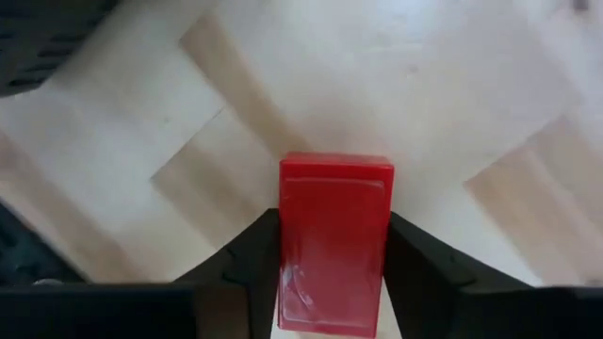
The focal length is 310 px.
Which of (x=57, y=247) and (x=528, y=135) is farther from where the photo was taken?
(x=57, y=247)

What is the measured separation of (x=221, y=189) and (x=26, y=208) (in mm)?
79

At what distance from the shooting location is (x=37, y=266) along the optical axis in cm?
12.2

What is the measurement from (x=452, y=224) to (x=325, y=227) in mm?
48

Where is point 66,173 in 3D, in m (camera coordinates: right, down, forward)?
(-0.088, 0.001, 0.113)

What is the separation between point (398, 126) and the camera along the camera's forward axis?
99 mm

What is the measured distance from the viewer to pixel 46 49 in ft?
0.298

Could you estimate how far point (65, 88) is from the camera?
0.105 metres

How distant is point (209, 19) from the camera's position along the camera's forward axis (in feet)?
0.316

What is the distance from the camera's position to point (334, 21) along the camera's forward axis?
0.306 feet

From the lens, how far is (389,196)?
86 mm

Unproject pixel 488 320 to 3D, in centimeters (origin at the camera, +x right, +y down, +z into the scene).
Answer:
(3.1, 2.5, 5.0)

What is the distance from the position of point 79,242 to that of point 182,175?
53 millimetres

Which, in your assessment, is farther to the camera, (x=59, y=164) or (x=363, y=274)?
(x=59, y=164)

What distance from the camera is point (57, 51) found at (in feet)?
0.314

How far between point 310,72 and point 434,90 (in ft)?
0.130
